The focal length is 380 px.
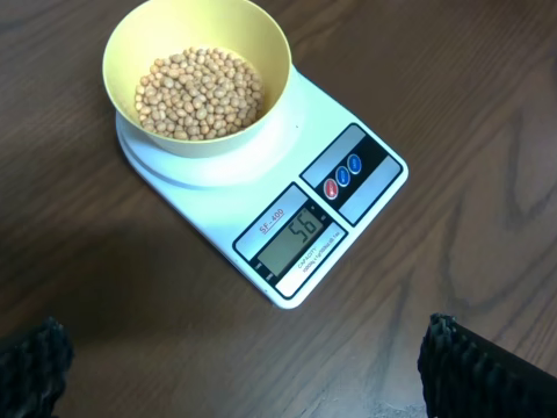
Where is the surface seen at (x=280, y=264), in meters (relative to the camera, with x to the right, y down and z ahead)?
(0.001, 0.038, 0.261)

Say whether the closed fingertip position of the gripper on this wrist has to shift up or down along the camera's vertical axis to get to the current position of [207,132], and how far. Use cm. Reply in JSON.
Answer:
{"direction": "up", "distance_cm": 8.6}

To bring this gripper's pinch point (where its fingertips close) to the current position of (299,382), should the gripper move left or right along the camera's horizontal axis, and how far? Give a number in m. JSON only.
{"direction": "right", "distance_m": 0.022}

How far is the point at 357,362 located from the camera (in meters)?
0.260

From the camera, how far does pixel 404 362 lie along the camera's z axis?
10.39 inches

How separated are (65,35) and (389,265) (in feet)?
1.142

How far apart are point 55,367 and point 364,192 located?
0.790 feet

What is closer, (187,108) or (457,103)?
(187,108)

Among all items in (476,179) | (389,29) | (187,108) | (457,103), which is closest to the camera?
(187,108)

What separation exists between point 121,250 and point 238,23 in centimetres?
18.3

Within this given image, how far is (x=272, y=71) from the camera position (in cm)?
26.4

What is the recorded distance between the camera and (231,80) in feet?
0.913

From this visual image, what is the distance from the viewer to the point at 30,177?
10.91 inches

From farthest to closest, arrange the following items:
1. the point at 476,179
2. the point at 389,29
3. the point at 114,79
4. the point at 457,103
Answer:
the point at 389,29
the point at 457,103
the point at 476,179
the point at 114,79

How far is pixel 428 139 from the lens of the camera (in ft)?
1.100

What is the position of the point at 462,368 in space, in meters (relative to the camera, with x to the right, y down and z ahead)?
(0.040, 0.035, 0.086)

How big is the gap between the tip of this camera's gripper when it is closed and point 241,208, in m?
0.177

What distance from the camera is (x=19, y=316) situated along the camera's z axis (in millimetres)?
240

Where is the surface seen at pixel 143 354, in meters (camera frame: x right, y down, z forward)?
(-0.090, 0.097, 0.243)

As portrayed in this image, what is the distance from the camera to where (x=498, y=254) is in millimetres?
304

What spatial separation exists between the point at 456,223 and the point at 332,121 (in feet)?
0.418

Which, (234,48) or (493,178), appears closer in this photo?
(234,48)

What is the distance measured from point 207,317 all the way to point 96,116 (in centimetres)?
18.9

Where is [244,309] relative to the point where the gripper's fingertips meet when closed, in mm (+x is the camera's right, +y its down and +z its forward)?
(-16, 36, 167)

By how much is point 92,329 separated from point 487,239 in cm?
30.1

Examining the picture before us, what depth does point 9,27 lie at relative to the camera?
12.93 inches

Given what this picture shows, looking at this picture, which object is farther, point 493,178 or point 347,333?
point 493,178
